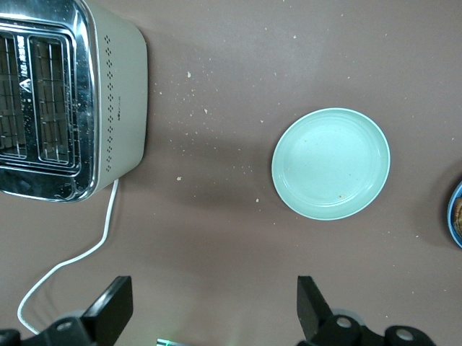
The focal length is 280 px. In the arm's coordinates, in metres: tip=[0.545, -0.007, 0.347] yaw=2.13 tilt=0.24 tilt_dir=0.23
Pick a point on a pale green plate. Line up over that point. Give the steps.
Pale green plate: pixel (330, 163)
Where the gripper would land: (242, 148)
Gap right in the picture ≈ 0.154 m
Gap up in the picture ≈ -0.027 m
Picture right, in the arm's axes = (cos(yaw), sin(yaw)) = (cos(2.13), sin(2.13)) = (-0.531, 0.848)
Picture up, in the arm's axes = (-sin(yaw), cos(yaw)) = (-0.848, -0.531)
Move = gap right · picture right + gap up · picture up = 0.154 · (-0.531, 0.848) + (-0.027) · (-0.848, -0.531) = (-0.059, 0.145) m
Goal = tip + move = (0.545, -0.007) + (-0.059, 0.145) = (0.486, 0.138) m
Distance to move = √((-0.059)² + 0.145²) = 0.157 m
Lined up to begin with (within 0.02 m)? 0.157 ≥ 0.02, so no
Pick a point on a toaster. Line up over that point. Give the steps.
Toaster: pixel (65, 101)
Where the gripper would land: (242, 148)
Gap right in the picture ≈ -0.191 m
Gap up in the picture ≈ 0.097 m
Picture right, in the arm's axes = (cos(yaw), sin(yaw)) = (cos(2.13), sin(2.13)) = (-0.531, 0.848)
Picture up, in the arm's axes = (-sin(yaw), cos(yaw)) = (-0.848, -0.531)
Move = gap right · picture right + gap up · picture up = -0.191 · (-0.531, 0.848) + 0.097 · (-0.848, -0.531) = (0.019, -0.213) m
Goal = tip + move = (0.545, -0.007) + (0.019, -0.213) = (0.564, -0.220) m
Distance to move = √(0.019² + (-0.213)²) = 0.214 m
Lined up to begin with (within 0.02 m)? 0.214 ≥ 0.02, so no
